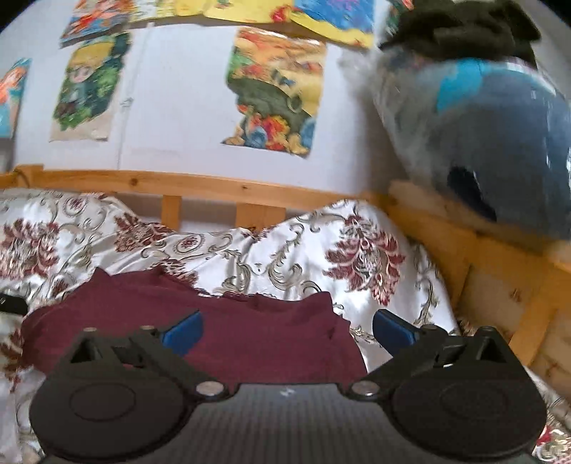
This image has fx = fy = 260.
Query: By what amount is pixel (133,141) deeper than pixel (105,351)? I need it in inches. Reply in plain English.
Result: In this image, pixel (133,141) is behind pixel (105,351) by roughly 21.4 in.
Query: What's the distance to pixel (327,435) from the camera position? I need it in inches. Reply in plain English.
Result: The scene depth at pixel (327,435) is 1.7 in.
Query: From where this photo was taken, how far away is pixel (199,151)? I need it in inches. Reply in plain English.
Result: Along the camera's viewing axis, pixel (199,151) is 25.6 in out.
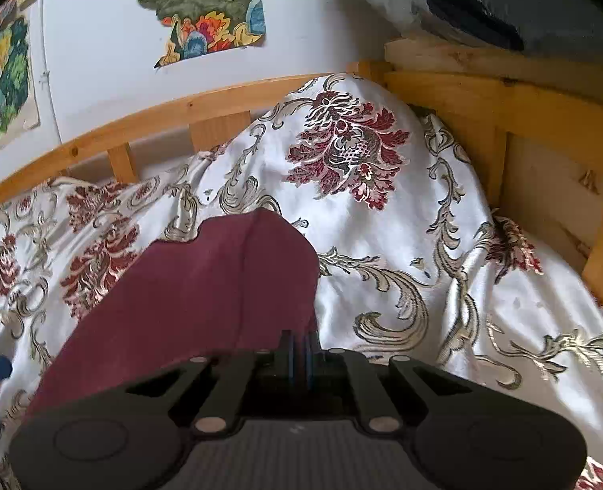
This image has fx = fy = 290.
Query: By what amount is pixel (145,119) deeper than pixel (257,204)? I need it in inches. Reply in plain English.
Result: In this image, pixel (145,119) is behind pixel (257,204) by roughly 6.0 in.
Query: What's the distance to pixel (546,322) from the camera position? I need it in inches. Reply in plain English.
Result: The scene depth at pixel (546,322) is 6.0 in.
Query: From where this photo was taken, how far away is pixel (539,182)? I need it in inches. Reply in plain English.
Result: Along the camera's viewing axis, pixel (539,182) is 8.6 in out.
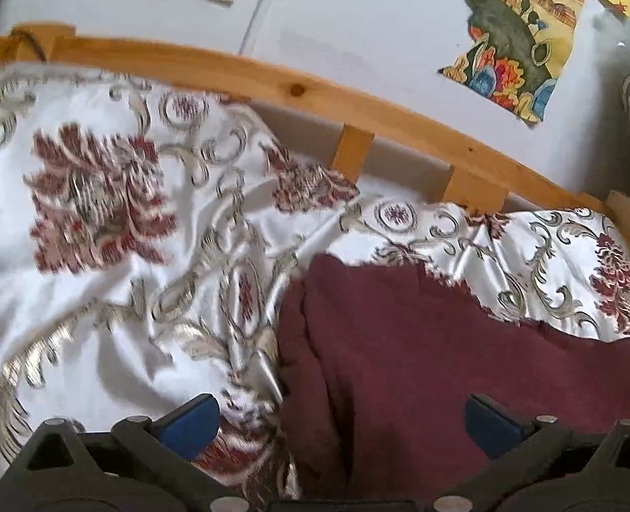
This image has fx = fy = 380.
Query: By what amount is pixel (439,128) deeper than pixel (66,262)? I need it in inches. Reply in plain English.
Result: In this image, pixel (439,128) is behind pixel (66,262) by roughly 12.1 in.
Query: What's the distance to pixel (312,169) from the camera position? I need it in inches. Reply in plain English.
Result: The scene depth at pixel (312,169) is 21.0 in.
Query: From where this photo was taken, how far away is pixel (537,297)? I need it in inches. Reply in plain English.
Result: Along the camera's viewing axis, pixel (537,297) is 17.2 in out.
